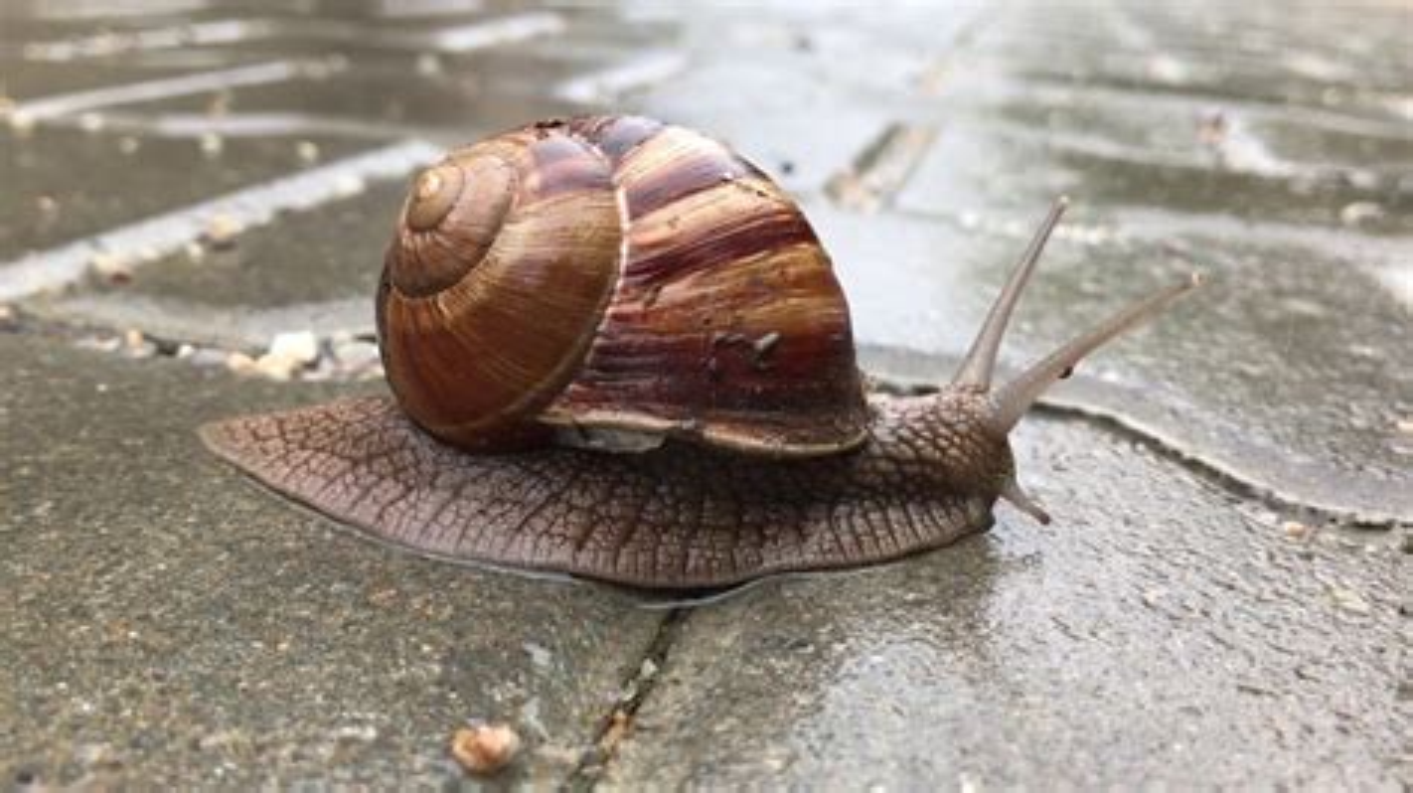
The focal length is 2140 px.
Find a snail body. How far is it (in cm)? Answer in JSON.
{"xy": [651, 377], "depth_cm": 18.3}
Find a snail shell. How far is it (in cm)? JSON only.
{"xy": [618, 296], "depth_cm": 18.5}
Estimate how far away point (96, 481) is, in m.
0.19
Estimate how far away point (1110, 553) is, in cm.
18.2
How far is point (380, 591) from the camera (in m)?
0.17
